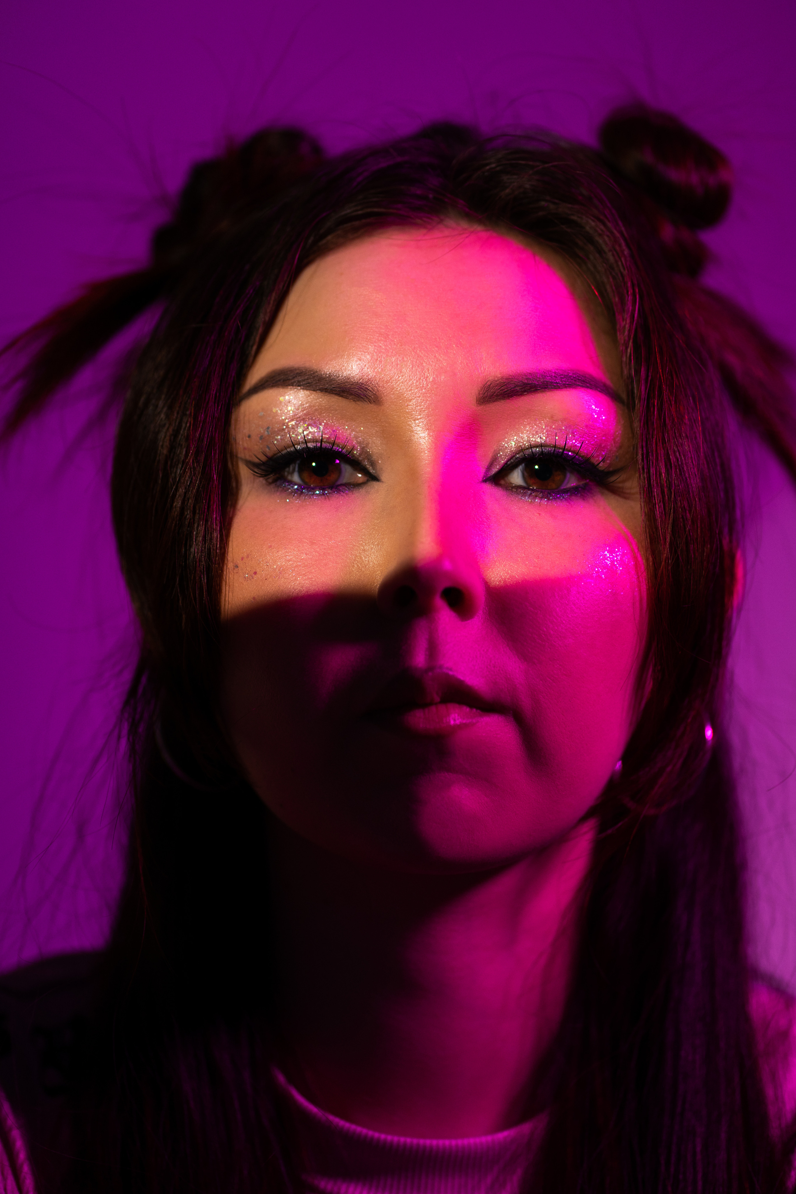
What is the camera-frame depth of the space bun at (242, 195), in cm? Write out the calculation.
Opposite edges: (150, 261), (320, 145)
Actual size across the view: about 6.3 cm
Size in pixels = sqrt((320 - 150)^2 + (261 - 145)^2) = 206 px
Focal length: about 2810 px
Distance = focal length * actual size / size in pixels = 2810 * 6.3 / 206 = 85.9 cm
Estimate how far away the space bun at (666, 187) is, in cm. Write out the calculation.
Opposite edges: (609, 114), (704, 267)
Actual size across the view: about 5.5 cm
Size in pixels = sqrt((704 - 609)^2 + (267 - 114)^2) = 180 px
Distance = focal length * actual size / size in pixels = 2810 * 5.5 / 180 = 85.9 cm
